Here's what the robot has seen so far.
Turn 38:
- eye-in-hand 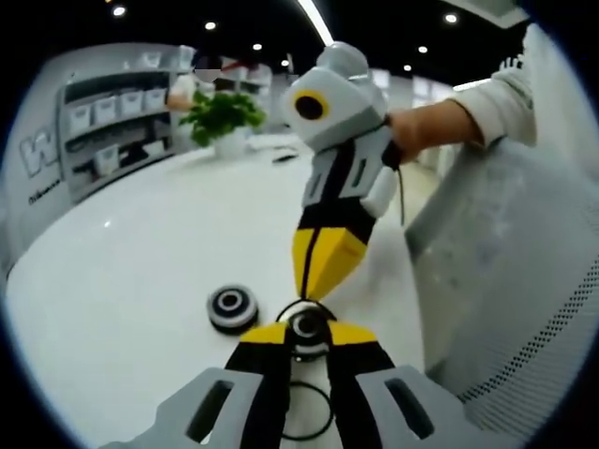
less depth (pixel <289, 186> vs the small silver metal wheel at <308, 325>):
The small silver metal wheel at <308, 325>.
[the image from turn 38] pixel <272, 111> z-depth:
437.6 centimetres.
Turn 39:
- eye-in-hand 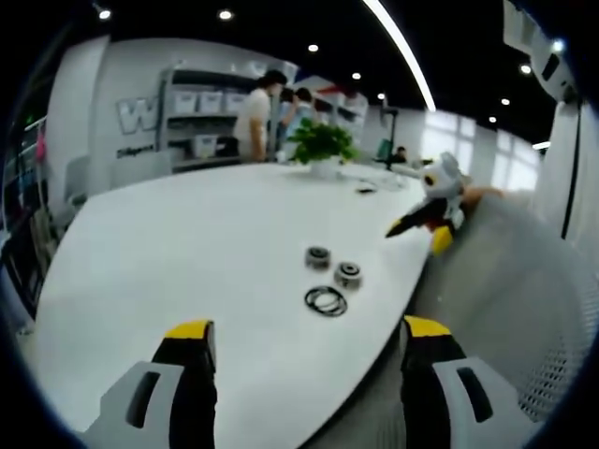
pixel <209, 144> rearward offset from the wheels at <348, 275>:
183.2 centimetres.
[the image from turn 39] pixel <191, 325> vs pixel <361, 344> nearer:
Pixel <191, 325>.
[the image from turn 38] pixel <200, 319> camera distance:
14.4 centimetres.
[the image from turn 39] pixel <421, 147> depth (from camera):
400.7 centimetres.
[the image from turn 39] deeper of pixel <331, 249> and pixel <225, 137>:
Pixel <225, 137>.
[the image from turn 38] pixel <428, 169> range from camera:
384.4 centimetres.
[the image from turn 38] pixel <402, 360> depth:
11.4 centimetres.
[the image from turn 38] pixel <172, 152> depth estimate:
186.2 centimetres.
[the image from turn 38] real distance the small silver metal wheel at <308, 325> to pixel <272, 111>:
530.3 centimetres.
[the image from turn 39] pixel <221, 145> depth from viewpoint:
232.7 centimetres.
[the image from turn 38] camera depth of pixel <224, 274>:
19.4 centimetres.
